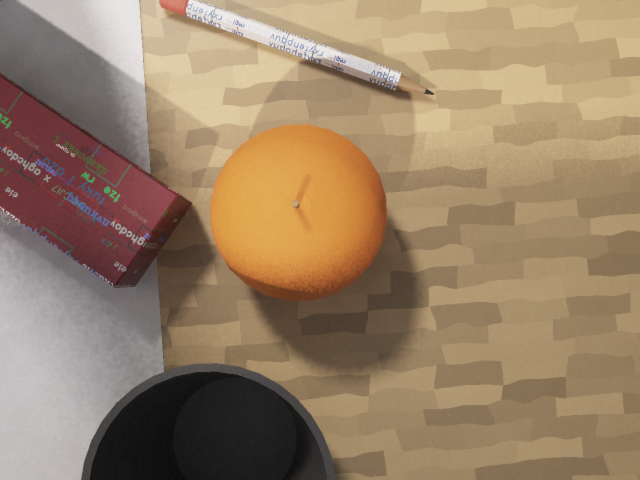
Query: Compute the depth of the point at column 311, row 399 in camera coordinates. Answer in millimetres.
Result: around 343 millimeters
Query: Checking: how far is the pencil @ column 294, row 44 from my camera right now (millimetres)?
Result: around 342 millimeters
Query: Find the real distance, not the image one, between the pencil @ column 294, row 44 and the point at column 186, row 107. Answer in millimetres.
Result: around 60 millimeters
Query: What's the depth of the point at column 186, row 107 in this frame (millimetres)?
Result: around 349 millimeters
Query: I'd like the distance from the camera to the point at column 331, row 285. Answer in millimetres.
Result: around 294 millimeters
Query: Please tell me the depth of the point at column 184, row 443 as seen from the camera. Answer in millimetres.
Result: around 337 millimeters
Query: Is the point at column 281, row 280 further back in the scene than the point at column 513, row 263? True or false?
Result: false
